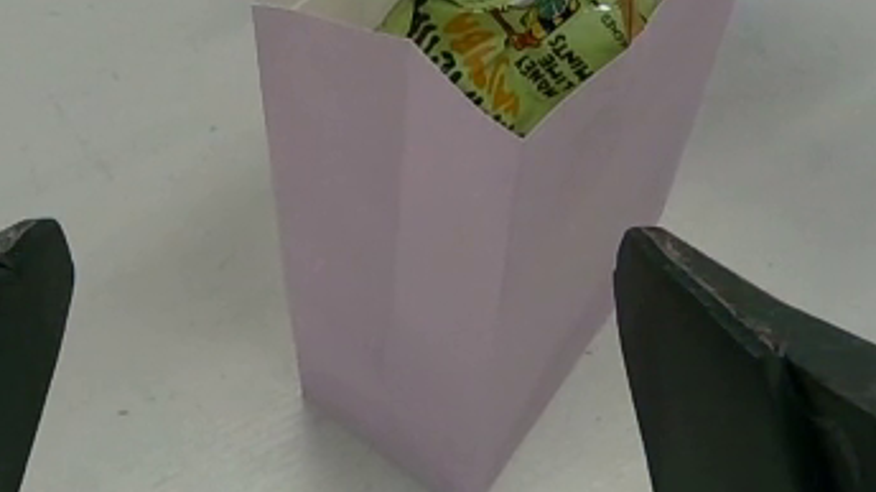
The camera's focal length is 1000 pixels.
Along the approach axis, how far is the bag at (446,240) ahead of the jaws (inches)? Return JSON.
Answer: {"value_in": 2.4}
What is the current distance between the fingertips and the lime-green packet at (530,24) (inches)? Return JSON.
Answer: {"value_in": 7.6}
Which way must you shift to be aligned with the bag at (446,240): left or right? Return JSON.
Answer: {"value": "right"}
